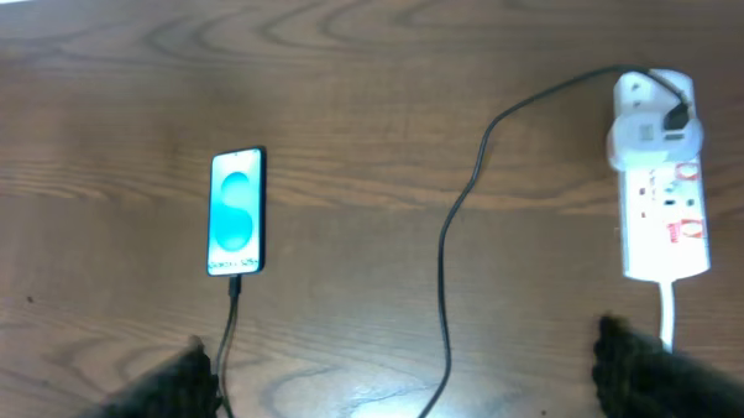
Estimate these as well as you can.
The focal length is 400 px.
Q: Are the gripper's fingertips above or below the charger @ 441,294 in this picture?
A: The gripper's fingertips appear below the charger @ 441,294 in the picture.
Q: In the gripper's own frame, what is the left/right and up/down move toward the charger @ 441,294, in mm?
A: The gripper should go 51 mm to the right and 176 mm down.
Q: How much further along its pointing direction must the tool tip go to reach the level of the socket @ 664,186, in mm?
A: About 281 mm.
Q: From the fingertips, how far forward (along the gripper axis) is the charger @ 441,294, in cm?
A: 28.1 cm forward.
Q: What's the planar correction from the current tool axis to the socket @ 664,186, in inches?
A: To line the gripper up with the socket @ 664,186 in its own frame, it should move 9.9 in to the right and 2.1 in down.
